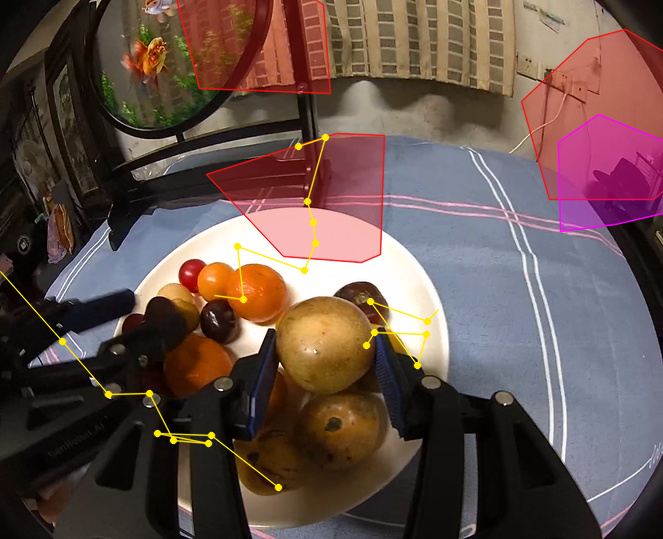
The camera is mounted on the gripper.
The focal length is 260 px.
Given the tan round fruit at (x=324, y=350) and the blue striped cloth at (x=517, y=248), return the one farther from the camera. the blue striped cloth
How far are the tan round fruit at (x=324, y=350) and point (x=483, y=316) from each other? 5.3 inches
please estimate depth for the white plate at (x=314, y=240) 8.8 inches
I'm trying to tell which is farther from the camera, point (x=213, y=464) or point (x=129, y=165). point (x=129, y=165)
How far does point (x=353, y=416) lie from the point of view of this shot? 4.3 inches
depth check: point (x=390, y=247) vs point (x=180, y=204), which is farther point (x=180, y=204)
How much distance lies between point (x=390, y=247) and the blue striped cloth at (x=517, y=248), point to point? 5.3 inches
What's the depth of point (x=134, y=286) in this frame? 9.1 inches
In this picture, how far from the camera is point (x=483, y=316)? 6.5 inches
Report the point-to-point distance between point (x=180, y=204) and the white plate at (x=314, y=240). 10.4 inches
